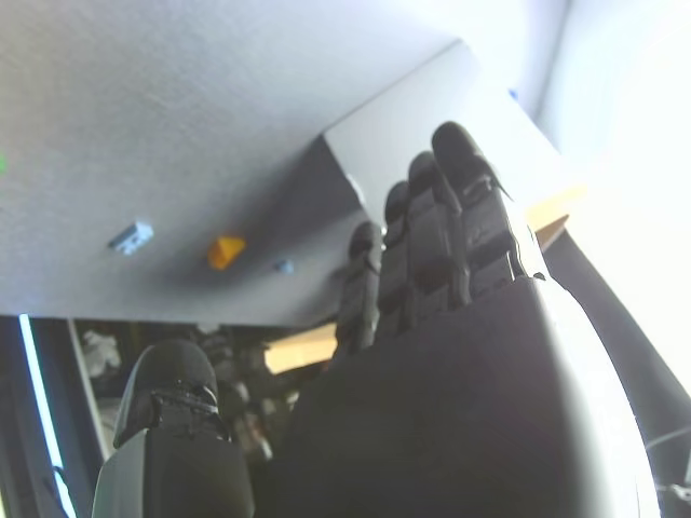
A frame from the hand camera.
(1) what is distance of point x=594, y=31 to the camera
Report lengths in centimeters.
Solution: 31.8 centimeters
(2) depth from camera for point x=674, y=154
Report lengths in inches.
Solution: 13.3 inches
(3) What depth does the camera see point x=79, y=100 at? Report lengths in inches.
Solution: 7.8 inches
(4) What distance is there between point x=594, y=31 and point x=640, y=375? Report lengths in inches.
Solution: 19.2 inches
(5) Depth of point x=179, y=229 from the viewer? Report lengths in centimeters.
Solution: 34.3 centimeters
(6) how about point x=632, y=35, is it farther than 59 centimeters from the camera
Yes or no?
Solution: No
